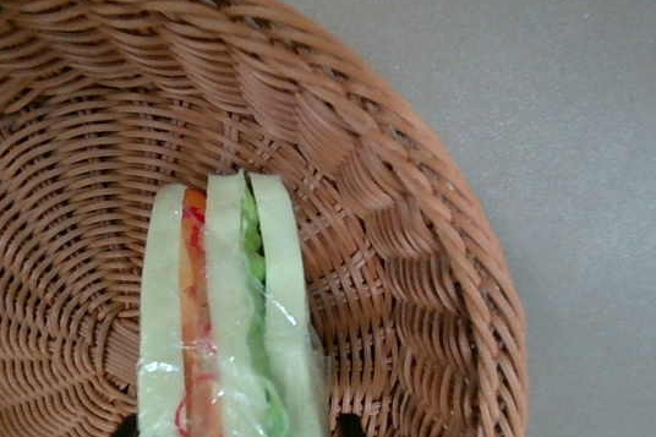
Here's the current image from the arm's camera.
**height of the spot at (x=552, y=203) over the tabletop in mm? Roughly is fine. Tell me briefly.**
It's 0 millimeters up.

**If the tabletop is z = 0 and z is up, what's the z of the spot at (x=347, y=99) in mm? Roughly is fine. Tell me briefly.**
It's 55 millimeters up.

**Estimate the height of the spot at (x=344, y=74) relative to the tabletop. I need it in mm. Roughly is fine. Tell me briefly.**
It's 53 millimeters up.

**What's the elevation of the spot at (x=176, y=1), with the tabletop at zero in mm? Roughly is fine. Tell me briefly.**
Its height is 55 millimeters.

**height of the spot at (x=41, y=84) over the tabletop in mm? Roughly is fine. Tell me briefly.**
It's 17 millimeters up.

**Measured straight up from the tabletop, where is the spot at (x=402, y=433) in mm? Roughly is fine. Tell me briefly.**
It's 23 millimeters up.

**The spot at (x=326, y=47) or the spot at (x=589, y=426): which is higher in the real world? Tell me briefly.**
The spot at (x=326, y=47) is higher.

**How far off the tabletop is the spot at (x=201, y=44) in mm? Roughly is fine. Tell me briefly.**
Its height is 44 millimeters.

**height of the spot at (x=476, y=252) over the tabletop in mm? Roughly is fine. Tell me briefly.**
It's 55 millimeters up.

